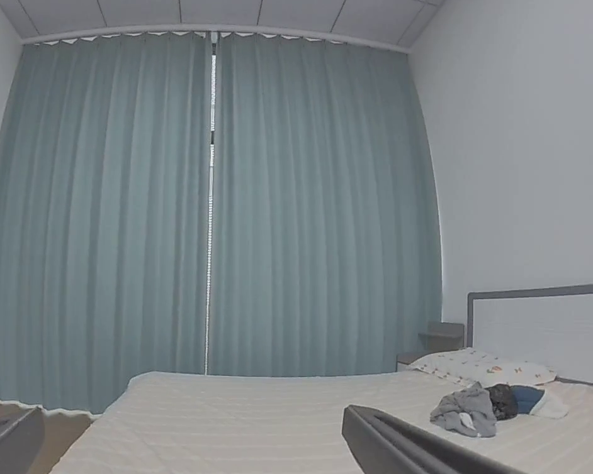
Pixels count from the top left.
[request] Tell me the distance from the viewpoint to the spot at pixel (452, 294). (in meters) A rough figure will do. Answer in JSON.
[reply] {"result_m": 2.3}
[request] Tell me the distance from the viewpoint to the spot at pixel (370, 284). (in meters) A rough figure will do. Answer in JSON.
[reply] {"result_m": 2.3}
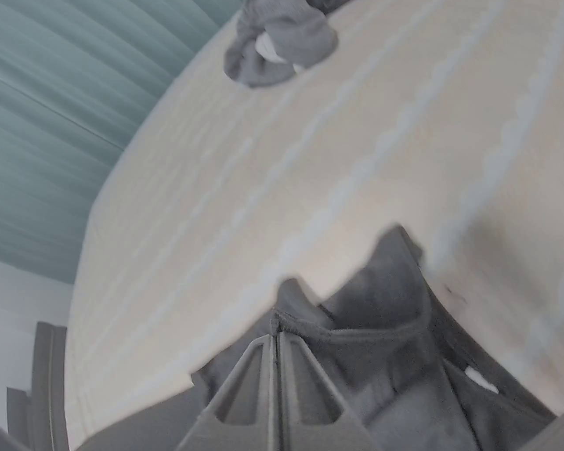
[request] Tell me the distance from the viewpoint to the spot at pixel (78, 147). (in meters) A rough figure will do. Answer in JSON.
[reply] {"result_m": 1.1}
